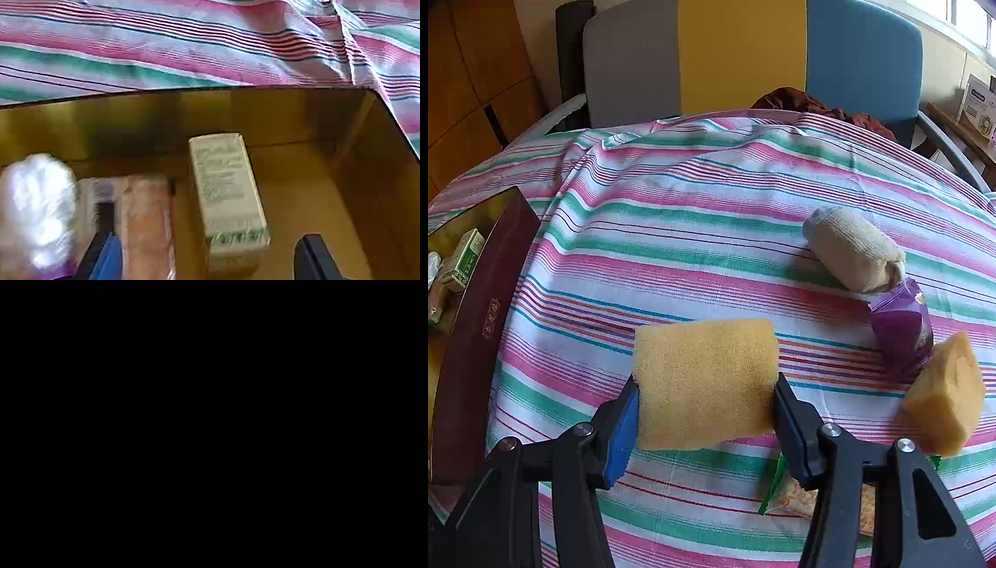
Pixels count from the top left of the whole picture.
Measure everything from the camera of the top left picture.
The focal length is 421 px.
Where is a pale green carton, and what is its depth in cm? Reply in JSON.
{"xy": [230, 200], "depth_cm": 21.2}
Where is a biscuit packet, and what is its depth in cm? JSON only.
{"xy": [148, 261], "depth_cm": 19.7}
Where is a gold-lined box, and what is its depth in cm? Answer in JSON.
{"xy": [346, 173], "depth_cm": 26.8}
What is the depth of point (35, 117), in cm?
22.3
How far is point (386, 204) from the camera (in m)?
0.24
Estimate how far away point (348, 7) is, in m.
0.47
